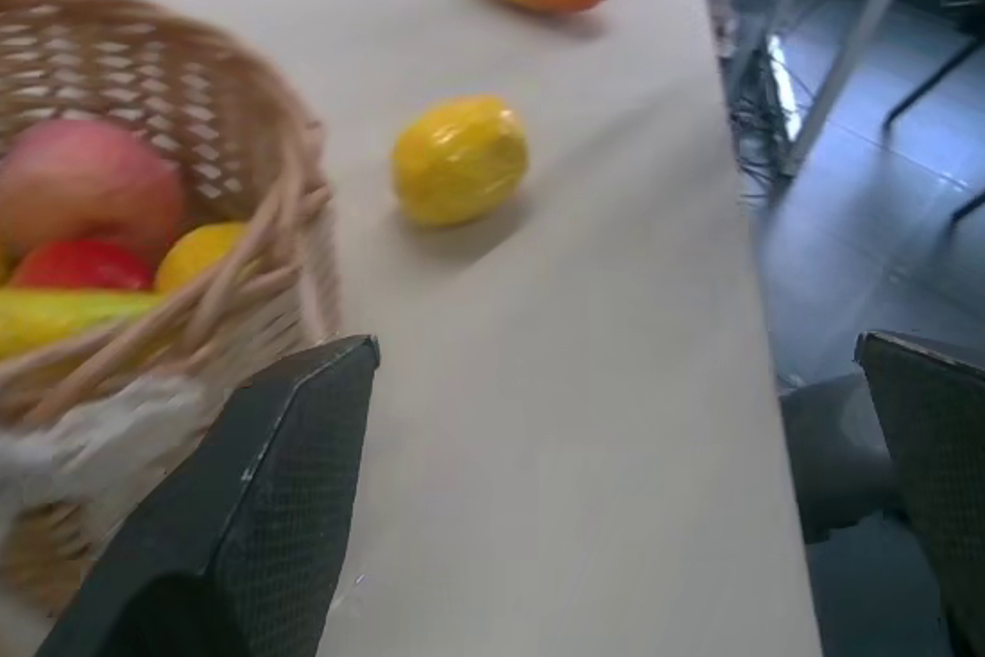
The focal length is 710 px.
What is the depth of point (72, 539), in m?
0.149
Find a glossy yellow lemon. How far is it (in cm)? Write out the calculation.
Position in the image: (461, 158)
Endpoints: (395, 182), (524, 139)
Apparent size = √((524 - 395)² + (182 - 139)²) = 136 px
Actual size ≈ 6.3 cm
Depth = focal length × actual size / apparent size = 710 × 6.3 / 136 = 32.9 cm
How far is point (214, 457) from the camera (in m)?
0.066
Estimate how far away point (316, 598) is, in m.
0.074
